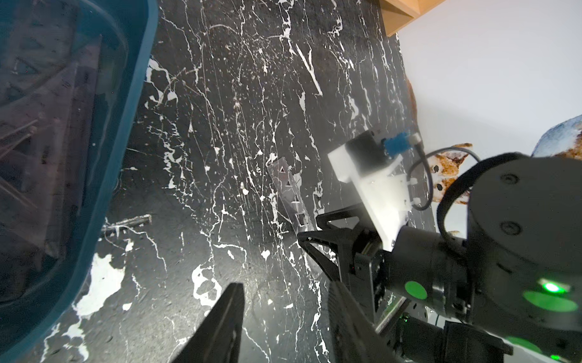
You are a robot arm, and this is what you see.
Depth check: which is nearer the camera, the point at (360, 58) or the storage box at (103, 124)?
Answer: The storage box at (103, 124).
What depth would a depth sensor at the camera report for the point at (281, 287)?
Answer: Around 26.3 centimeters.
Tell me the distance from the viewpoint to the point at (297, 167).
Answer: Around 29.5 centimeters.
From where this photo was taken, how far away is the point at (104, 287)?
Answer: Around 16.5 centimeters.
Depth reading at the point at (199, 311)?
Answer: Around 20.6 centimeters.
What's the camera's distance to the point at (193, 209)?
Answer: Around 20.9 centimeters.
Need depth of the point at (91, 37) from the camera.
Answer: Around 16.8 centimeters.
